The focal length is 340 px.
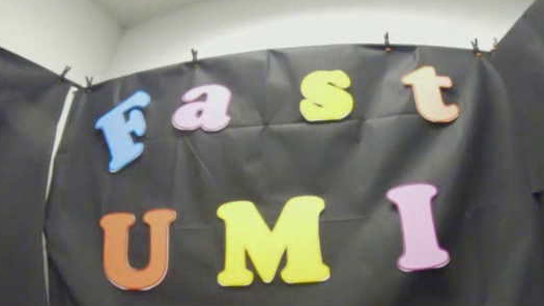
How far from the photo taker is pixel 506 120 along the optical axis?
0.989 metres

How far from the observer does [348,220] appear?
0.985 meters

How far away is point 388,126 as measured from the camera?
1.116 metres

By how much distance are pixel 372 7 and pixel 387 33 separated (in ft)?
1.992

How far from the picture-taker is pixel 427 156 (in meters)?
1.028

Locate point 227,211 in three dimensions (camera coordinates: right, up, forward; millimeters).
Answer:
(-150, -211, 1086)

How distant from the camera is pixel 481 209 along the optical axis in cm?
87.7

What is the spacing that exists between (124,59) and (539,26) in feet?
7.437

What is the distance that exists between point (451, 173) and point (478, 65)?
0.615 metres

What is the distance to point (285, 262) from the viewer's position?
95.1cm

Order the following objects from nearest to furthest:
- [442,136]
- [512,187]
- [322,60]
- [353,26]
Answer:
1. [512,187]
2. [442,136]
3. [322,60]
4. [353,26]

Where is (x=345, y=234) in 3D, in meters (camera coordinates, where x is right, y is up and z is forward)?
(0.220, -0.277, 0.959)

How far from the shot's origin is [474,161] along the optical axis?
0.963 meters

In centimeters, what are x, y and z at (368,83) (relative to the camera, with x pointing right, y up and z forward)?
(35.7, 32.1, 125.0)

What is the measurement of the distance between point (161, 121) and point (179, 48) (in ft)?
3.006

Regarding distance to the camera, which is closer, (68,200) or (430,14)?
(68,200)

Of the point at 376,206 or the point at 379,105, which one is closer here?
the point at 376,206

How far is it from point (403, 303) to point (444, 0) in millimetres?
2046

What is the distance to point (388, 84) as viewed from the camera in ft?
4.019

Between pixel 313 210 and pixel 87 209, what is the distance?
0.884 meters

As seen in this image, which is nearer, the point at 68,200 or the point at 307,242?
the point at 307,242

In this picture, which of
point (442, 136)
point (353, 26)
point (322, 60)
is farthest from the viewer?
point (353, 26)

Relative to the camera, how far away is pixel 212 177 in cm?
115.8
